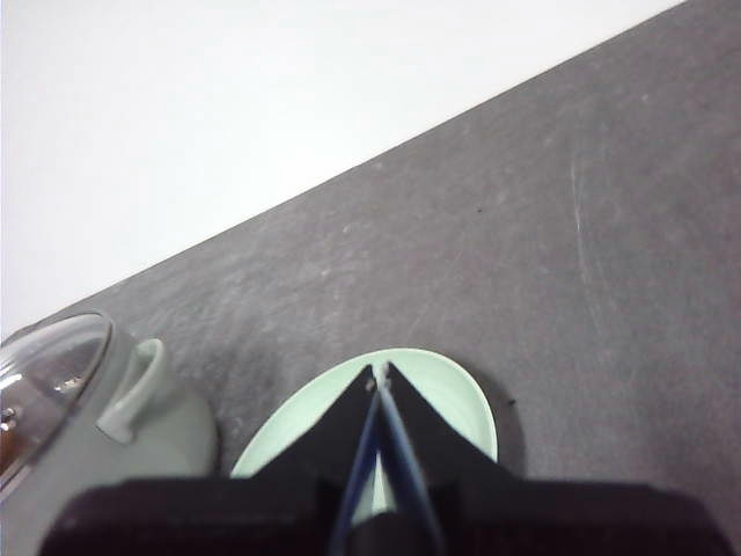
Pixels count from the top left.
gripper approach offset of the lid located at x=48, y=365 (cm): 29.0
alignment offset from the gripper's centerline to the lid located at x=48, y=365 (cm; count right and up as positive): -29.3, -16.9
